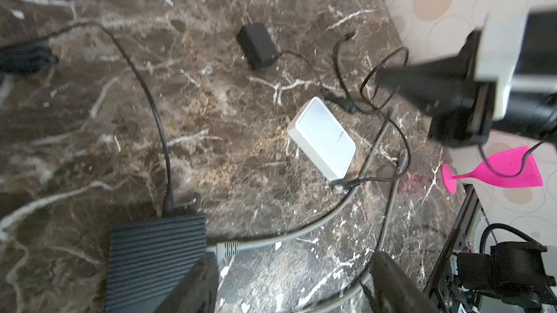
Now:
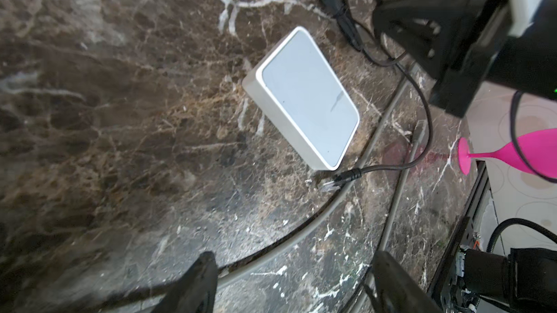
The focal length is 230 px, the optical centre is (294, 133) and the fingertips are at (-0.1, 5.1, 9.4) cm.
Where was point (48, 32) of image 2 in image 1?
[210, 112]
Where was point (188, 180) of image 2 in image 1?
[264, 181]
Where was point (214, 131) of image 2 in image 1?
[274, 155]
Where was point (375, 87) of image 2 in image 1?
[366, 128]
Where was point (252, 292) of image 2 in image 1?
[299, 250]
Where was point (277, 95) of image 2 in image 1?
[306, 135]
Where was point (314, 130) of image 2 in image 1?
[328, 154]
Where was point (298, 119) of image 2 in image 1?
[318, 148]
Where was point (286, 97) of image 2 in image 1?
[310, 135]
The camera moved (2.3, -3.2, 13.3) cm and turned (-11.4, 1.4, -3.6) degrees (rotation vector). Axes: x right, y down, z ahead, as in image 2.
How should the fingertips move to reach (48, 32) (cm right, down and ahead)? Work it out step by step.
In image 1: (210, 112)
Lens distortion: small
Corrected for the turn = (210, 112) rotated by (11.4, -1.4, 3.6) degrees = (203, 58)
Disparity in x = 203 - 48 = 155 px
Pixels from centre = 203 - 294 = -91 px
Depth = (focal length * move right - pixels from centre * move ahead) / disparity = (230 * 2.3 - (-91) * 13.3) / 155 = (529 - (-1210.3)) / 155 = 1739.3 / 155 = 11.2 cm
Right of the camera: about -12.1 cm
Down from the camera: about -4.6 cm
Offset = (right, down, depth) - fingertips = (-12.1, -4.6, 11.2) - (-0.1, 5.1, 9.4) = (-12.0, -9.7, 1.8) cm
If I closed now, would that point be between the fingertips? no
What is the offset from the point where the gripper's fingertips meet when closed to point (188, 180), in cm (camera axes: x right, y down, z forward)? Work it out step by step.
In image 1: (264, 181)
Lens distortion: small
Corrected for the turn = (264, 181) rotated by (11.4, -1.4, 3.6) degrees = (257, 133)
Disparity in x = 257 - 188 = 69 px
Pixels from centre = 257 - 294 = -37 px
Depth = (focal length * move right - pixels from centre * move ahead) / disparity = (230 * 2.3 - (-37) * 13.3) / 69 = (529 - (-492.1)) / 69 = 1021.1 / 69 = 14.8 cm
Right of the camera = (x - centre x) * depth / focal length = (188 - 294) * 14.8 / 230 = -6.8 cm
Down from the camera = (y - centre y) * depth / focal length = (180 - 133) * 14.8 / 230 = 3.0 cm
Offset = (right, down, depth) - fingertips = (-6.8, 3.0, 14.8) - (-0.1, 5.1, 9.4) = (-6.7, -2.1, 5.4) cm
If I closed now, would that point be between the fingertips? no
